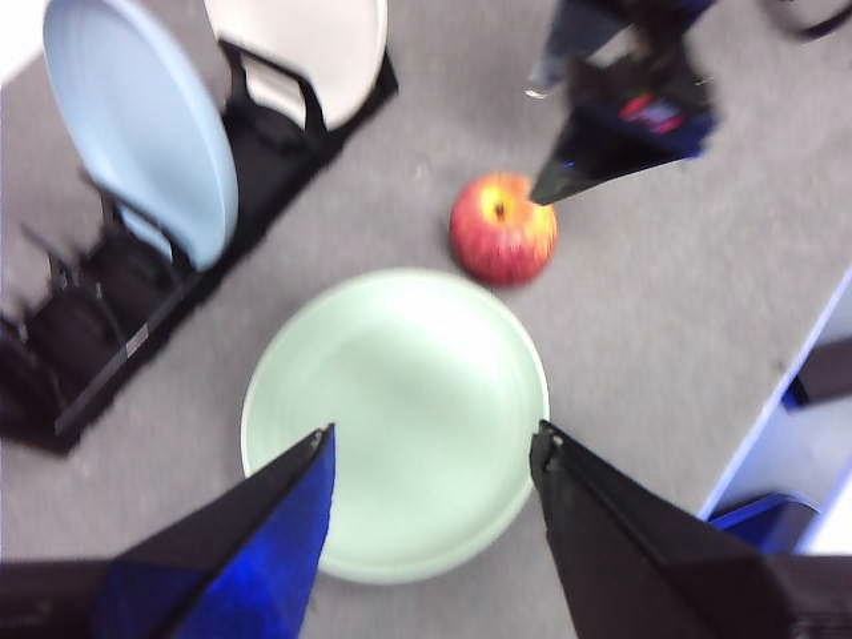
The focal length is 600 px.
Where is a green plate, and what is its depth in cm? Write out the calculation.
Position in the image: (424, 372)
Endpoints: (309, 305), (493, 538)
Size in the image = √((493 − 309)² + (538 − 305)²) = 297 px
Physical size ≈ 19.9 cm
Depth = focal length × physical size / size in the image = 600 × 19.9 / 297 = 40.2 cm
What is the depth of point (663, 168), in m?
0.445
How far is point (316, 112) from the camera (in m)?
0.479
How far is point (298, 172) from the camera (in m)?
0.493
